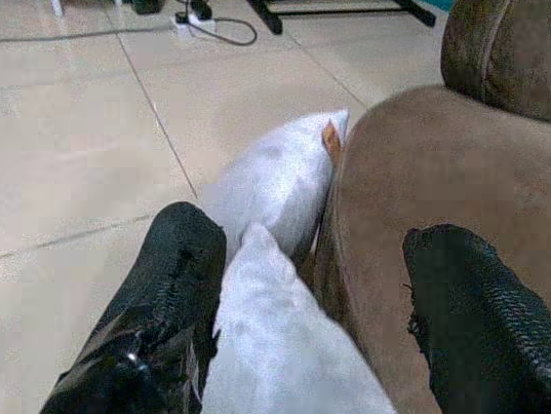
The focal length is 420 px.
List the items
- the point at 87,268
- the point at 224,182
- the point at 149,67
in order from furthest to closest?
the point at 149,67, the point at 87,268, the point at 224,182

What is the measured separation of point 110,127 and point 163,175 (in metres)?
0.224

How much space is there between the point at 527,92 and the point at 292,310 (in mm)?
408

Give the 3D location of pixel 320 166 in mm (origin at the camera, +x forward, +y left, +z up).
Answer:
(478, -52, 46)

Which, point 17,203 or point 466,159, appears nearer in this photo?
point 466,159

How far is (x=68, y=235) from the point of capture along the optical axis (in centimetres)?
80.1

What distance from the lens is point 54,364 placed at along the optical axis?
0.635m

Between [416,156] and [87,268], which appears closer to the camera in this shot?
[416,156]

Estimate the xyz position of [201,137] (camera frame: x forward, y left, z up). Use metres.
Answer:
(1.040, 0.182, 0.173)

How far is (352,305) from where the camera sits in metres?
0.343

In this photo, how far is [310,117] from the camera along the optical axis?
54.7 cm

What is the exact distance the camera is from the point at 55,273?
0.743 m

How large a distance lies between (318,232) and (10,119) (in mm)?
923

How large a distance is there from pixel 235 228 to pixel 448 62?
1.167 feet

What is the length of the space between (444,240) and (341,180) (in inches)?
13.66

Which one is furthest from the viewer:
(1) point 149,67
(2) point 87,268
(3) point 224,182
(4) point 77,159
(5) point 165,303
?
(1) point 149,67

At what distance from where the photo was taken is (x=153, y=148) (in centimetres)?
99.2

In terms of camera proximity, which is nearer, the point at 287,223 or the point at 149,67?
the point at 287,223

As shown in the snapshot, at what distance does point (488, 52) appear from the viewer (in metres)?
0.480

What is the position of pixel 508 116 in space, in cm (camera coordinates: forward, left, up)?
(48.7, -27.7, 10.7)

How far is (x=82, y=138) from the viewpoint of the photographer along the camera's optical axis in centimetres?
99.6

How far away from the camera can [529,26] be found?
448 millimetres

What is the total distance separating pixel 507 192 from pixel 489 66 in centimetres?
20.0
